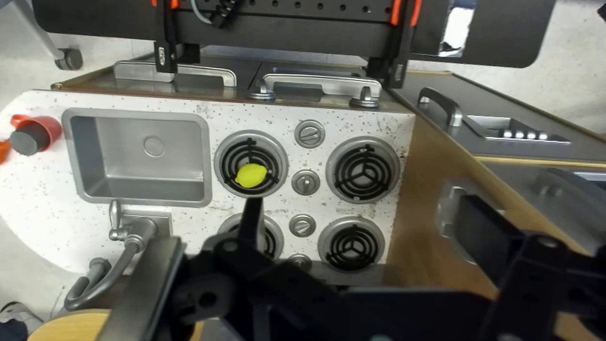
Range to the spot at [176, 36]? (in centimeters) 40.7cm
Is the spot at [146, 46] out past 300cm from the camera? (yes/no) No
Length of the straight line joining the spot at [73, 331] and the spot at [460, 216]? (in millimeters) 499mm
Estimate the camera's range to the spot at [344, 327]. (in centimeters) 7.4cm
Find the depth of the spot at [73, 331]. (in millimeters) 452mm
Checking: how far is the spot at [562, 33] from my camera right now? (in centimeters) 106.2cm
